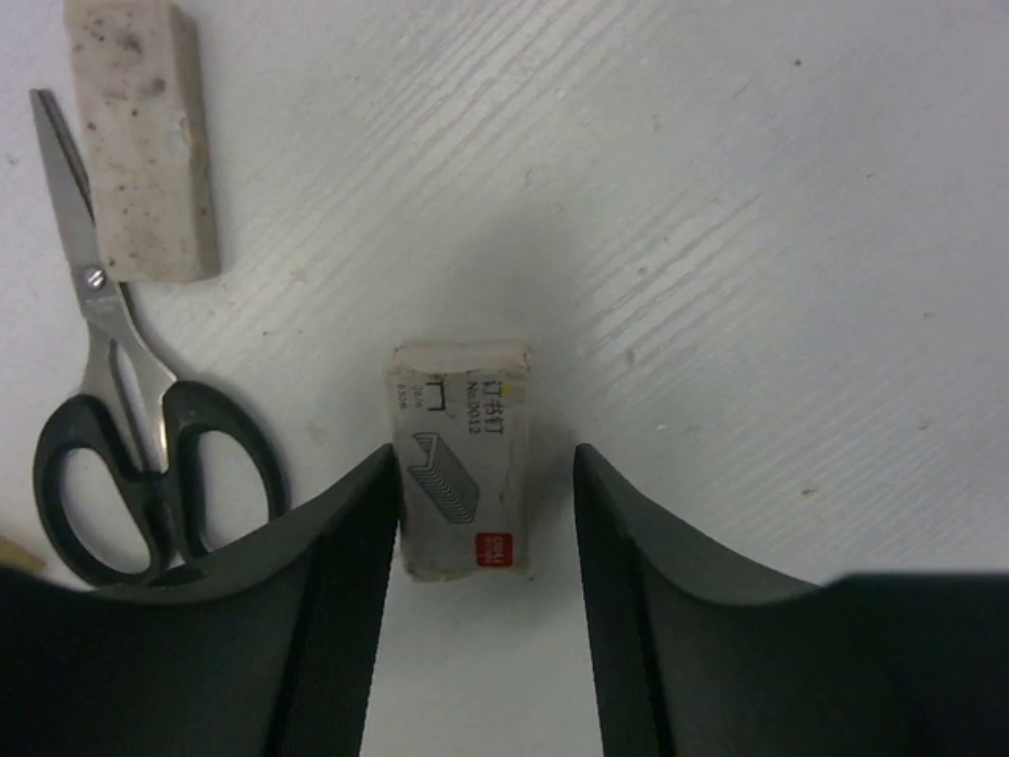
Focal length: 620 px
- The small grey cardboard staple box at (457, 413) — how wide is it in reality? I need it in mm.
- approx. 28 mm
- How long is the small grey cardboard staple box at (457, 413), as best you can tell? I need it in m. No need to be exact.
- approx. 0.05 m
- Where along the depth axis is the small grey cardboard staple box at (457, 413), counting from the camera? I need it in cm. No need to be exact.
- approx. 13 cm
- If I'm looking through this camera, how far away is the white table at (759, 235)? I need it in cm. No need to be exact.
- approx. 14 cm
